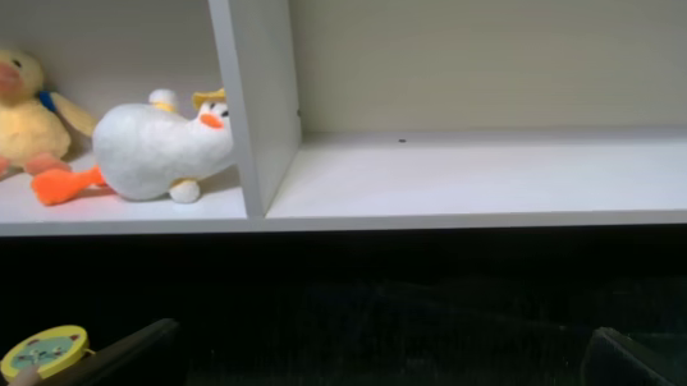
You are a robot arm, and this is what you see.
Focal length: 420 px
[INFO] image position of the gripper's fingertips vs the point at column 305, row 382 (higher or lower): higher
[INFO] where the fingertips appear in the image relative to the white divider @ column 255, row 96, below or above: below
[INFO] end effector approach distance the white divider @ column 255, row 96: 226 millimetres
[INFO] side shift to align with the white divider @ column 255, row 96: left: 98 millimetres
